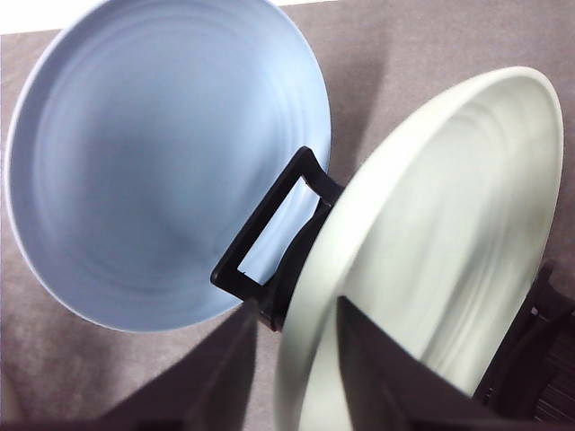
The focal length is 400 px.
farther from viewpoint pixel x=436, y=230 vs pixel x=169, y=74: pixel x=169, y=74
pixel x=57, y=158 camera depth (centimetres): 18.3
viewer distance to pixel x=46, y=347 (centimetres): 34.5
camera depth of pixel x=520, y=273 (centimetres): 22.8
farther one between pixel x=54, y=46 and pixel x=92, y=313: pixel x=92, y=313
